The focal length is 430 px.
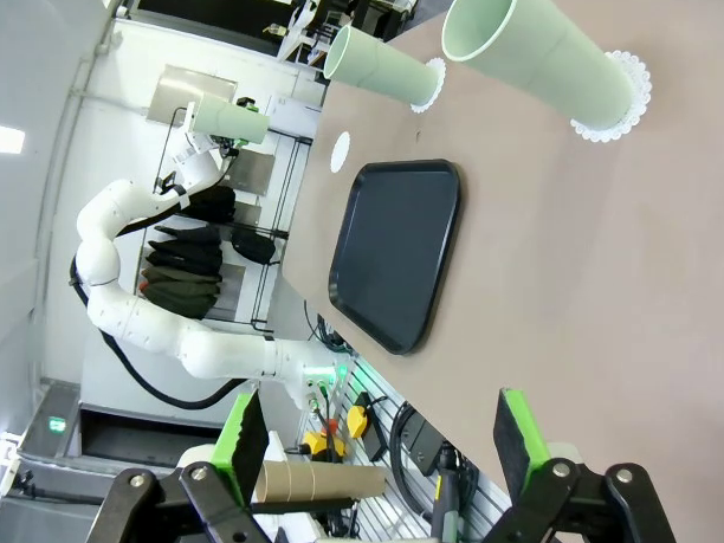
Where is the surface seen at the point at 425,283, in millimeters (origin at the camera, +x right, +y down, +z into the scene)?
(81, 15, 548)

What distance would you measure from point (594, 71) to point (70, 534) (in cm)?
365.1

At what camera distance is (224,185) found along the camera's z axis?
13.720 ft

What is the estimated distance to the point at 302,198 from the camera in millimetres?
1140

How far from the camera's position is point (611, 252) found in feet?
1.026

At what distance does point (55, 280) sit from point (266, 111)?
2.850 m

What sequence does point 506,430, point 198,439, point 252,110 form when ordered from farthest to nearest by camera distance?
point 198,439, point 252,110, point 506,430

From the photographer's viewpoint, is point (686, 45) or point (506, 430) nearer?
point (506, 430)

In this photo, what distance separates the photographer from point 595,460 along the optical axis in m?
0.283

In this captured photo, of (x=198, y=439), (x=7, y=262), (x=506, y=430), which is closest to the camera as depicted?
(x=506, y=430)

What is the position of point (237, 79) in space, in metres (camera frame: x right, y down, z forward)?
(-1.284, -1.973, 3.998)

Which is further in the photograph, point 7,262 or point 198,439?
point 198,439

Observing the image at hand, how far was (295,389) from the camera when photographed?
104.9 centimetres

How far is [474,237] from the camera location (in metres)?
0.479

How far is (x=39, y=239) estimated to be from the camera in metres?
3.415

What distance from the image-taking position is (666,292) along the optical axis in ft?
0.855

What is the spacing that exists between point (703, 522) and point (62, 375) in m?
5.217

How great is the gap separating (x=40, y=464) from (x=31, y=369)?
1.361m

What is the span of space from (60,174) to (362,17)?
10.565ft

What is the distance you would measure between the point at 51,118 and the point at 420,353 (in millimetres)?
4172

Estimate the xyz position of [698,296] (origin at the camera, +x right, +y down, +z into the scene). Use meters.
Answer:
(0.236, 0.016, 0.236)

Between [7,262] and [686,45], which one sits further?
[7,262]

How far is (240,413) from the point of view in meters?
0.130
